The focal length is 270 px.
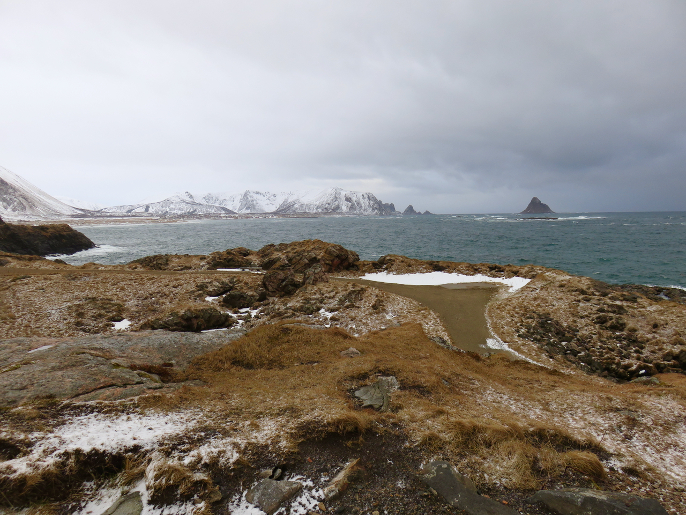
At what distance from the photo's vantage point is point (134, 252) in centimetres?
5953

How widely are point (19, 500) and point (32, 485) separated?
194 mm

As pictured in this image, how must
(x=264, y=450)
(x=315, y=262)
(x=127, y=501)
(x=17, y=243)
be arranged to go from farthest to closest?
(x=17, y=243) → (x=315, y=262) → (x=264, y=450) → (x=127, y=501)

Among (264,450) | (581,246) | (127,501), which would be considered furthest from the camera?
(581,246)

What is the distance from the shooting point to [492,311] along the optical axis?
20672 mm

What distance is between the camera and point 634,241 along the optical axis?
64.5 meters

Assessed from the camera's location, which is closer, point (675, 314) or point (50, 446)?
point (50, 446)

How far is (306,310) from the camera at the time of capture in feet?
68.3

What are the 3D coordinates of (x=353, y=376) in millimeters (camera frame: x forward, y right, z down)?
(9555, 366, 4176)

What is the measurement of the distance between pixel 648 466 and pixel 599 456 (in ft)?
2.75

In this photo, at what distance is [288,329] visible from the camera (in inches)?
535

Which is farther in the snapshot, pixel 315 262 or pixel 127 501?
pixel 315 262

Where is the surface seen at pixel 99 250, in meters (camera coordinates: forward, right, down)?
(61.56, -54.97, -1.51)

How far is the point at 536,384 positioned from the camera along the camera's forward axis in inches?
425

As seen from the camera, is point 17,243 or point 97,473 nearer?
point 97,473

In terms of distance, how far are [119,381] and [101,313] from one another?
52.0 ft

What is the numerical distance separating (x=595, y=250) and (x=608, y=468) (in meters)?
65.9

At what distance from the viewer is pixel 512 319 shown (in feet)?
62.1

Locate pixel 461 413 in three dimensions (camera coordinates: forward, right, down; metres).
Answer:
(7.23, 3.13, 4.12)

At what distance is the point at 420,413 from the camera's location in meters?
7.03

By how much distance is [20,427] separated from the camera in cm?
468

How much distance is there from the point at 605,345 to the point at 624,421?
10.9 m

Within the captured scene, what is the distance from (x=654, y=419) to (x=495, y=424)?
17.8 feet
